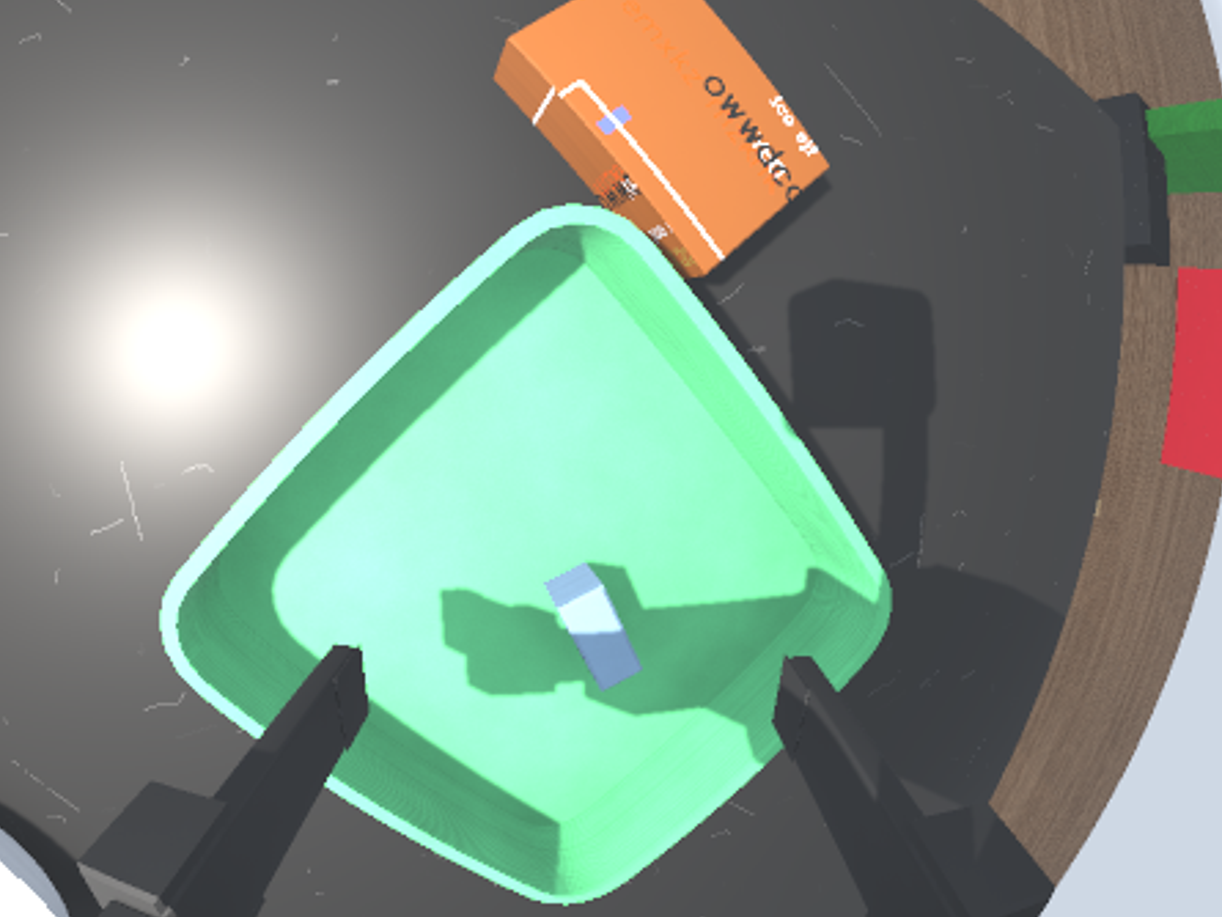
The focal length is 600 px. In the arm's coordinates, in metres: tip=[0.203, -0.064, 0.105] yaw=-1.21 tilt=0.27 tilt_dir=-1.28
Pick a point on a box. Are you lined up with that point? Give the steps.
Box: at (660, 113)
Where the gripper would land: (521, 588)
Error right in the image: about 0.035 m
Error up in the image: about 0.160 m
Image right, in the arm's axes = (cos(yaw), sin(yaw)) = (cos(-1.21), sin(-1.21)) = (0.353, -0.936)
Image up, in the arm's axes = (-sin(yaw), cos(yaw)) = (0.936, 0.353)
Move = error right * image right + error up * image up = 0.035 * (0.353, -0.936) + 0.160 * (0.936, 0.353) = (0.162, 0.024) m
New position = tip + move = (0.203, -0.064) + (0.162, 0.024) = (0.365, -0.040) m
Distance to move = sqrt(0.162^2 + 0.024^2) = 0.164 m
Lined up (within 0.02 m)? 0.164 >= 0.02, so no
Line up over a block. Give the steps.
Block: at (594, 624)
Where the gripper would land: (521, 588)
Error right in the image: about 0.020 m
Error up in the image: about -0.004 m
Image right, in the arm's axes = (cos(yaw), sin(yaw)) = (cos(-1.21), sin(-1.21)) = (0.353, -0.936)
Image up, in the arm's axes = (-sin(yaw), cos(yaw)) = (0.936, 0.353)
Move = error right * image right + error up * image up = 0.020 * (0.353, -0.936) + (-0.004) * (0.936, 0.353) = (0.003, -0.020) m
New position = tip + move = (0.203, -0.064) + (0.003, -0.020) = (0.206, -0.084) m
Distance to move = sqrt(0.003^2 + (-0.020)^2) = 0.02022 m
Lined up before the move (within 0.02 m)? 0.02022 >= 0.02, so no
